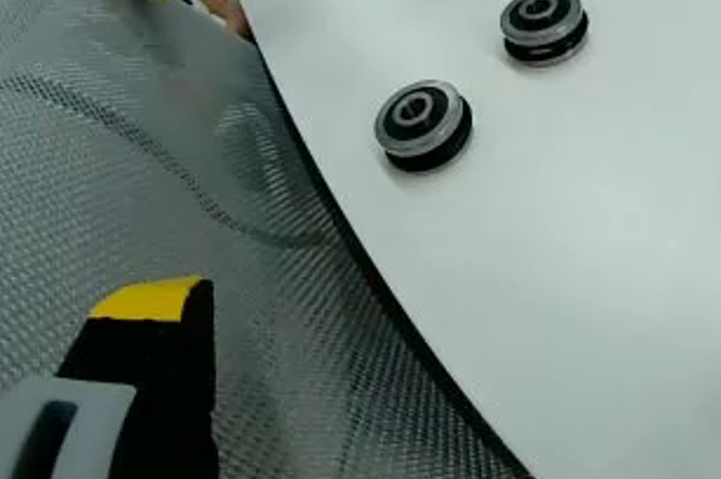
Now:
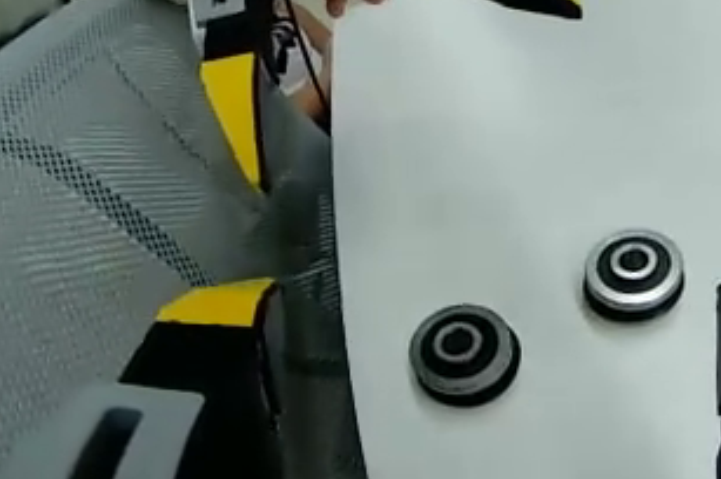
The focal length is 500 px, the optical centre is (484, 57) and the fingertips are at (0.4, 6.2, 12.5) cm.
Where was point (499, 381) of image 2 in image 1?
[457, 130]
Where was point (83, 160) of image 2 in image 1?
[56, 80]
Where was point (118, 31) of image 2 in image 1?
out of view
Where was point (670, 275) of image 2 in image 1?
[571, 12]
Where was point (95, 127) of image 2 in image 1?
[57, 56]
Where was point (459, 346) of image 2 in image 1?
[415, 111]
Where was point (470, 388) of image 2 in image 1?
[433, 142]
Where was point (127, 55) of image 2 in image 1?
out of view
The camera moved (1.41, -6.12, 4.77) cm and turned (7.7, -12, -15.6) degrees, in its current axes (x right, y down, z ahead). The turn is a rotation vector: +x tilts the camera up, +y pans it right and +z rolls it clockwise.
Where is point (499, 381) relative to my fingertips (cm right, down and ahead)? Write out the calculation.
Same point in image 1: (457, 130)
Lens distortion: too large to triangulate
Depth by eye ≈ 15.8 cm
Right of the camera ≈ 0.6 cm
Down from the camera ≈ 12.1 cm
Offset = (right, down, depth) − fingertips = (0.6, 12.1, 15.8) − (0.4, 6.2, 12.5) = (0.2, 5.9, 3.3) cm
Would the fingertips close on that exact spot? no
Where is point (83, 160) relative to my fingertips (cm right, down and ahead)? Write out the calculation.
Same point in image 1: (56, 80)
Lens distortion: noticeable, but triangulation still works here
With the camera's turn undone = (56, 80) rotated by (-7.7, 12, 15.6) degrees = (210, 52)
Parallax in x = 210 − 83 = 127 px
Pixels from centre = 210 − 484 = -274 px
Depth = (focal length × move right − pixels from centre × move ahead) / parallax = (500 × 1.41 − (-274) × 4.77) / 127 = (705 − (-1306.98)) / 127 = 2011.98 / 127 = 15.8 cm
Right of the camera ≈ -17.0 cm
Down from the camera ≈ 4.4 cm
Offset = (right, down, depth) − fingertips = (-17.0, 4.4, 15.8) − (0.4, 6.2, 12.5) = (-17.4, -1.8, 3.3) cm
Would the fingertips close on that exact spot? no
